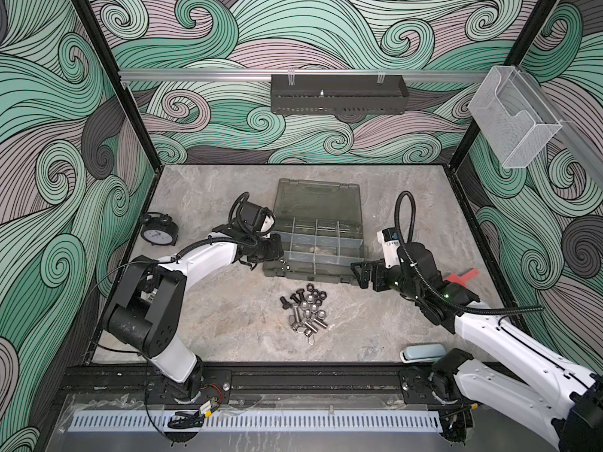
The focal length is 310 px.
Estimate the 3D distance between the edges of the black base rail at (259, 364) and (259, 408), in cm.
9.2
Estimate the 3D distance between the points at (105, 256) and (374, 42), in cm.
102.2
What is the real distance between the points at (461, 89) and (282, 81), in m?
0.591
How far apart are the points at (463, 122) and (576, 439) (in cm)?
95.1
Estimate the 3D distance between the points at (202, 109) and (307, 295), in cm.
71.3
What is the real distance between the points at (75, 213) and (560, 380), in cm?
103.5
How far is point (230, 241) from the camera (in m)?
0.633
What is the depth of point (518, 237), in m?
0.940
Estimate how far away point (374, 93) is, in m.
0.978
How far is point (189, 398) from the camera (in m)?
0.669
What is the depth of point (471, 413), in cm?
71.8
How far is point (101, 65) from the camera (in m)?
0.923
